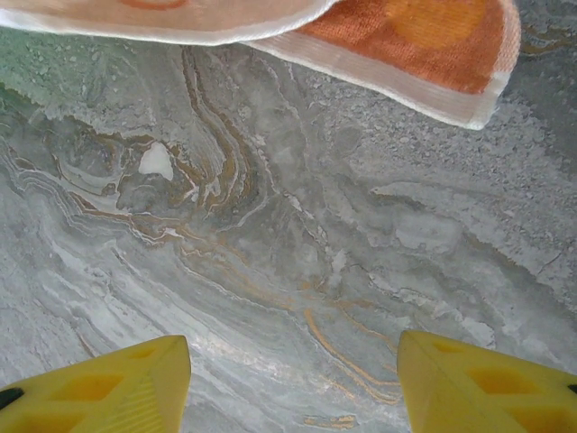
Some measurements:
1. What planar move lines the claw up with the orange towel at (406,37), no forward motion, in centimeters? Roughly is fine.
5 cm right / 8 cm up
2. How far is the orange towel at (406,37) in front of your fingers, counting only the direction they point, in centimeters? Roughly is fine.
9 cm
